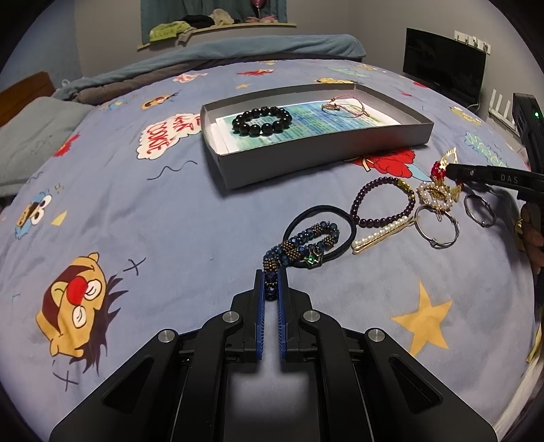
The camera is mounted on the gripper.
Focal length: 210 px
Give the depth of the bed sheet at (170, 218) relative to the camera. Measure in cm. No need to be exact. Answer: 17 centimetres
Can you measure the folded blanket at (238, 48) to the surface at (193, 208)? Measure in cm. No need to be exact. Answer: 108 centimetres
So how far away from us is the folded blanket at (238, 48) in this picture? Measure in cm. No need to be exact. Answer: 78 centimetres
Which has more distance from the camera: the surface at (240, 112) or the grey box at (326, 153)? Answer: the surface at (240, 112)
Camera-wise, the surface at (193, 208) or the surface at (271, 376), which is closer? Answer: the surface at (271, 376)
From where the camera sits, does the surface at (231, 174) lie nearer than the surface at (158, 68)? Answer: yes
